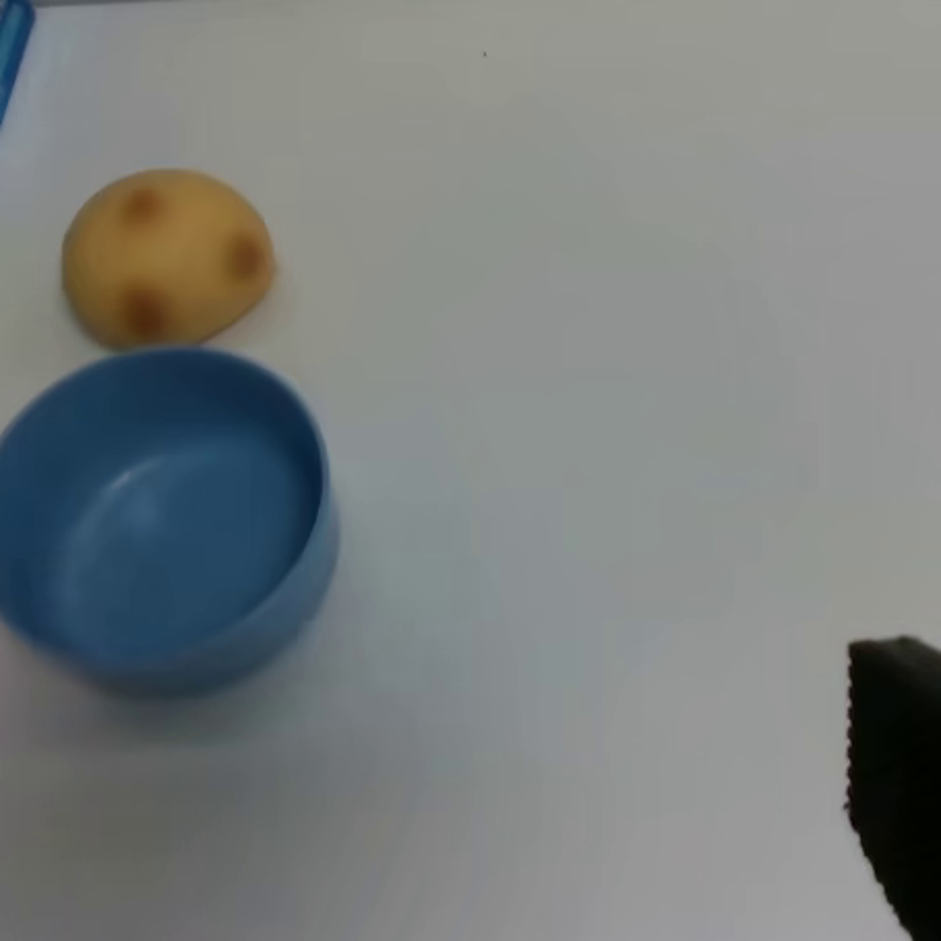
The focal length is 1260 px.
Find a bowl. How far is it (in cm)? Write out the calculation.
Location: (152, 513)
Edge pixels: (134, 354), (172, 693)
Apparent size = √((172 − 134)² + (693 − 354)²) = 341 px
True size ≈ 11.7 cm
Distance from the camera = focal length × true size / apparent size = 1260 × 11.7 / 341 = 43.2 cm
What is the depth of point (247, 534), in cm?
44.8
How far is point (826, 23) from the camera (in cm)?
56.9
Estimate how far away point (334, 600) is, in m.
0.438
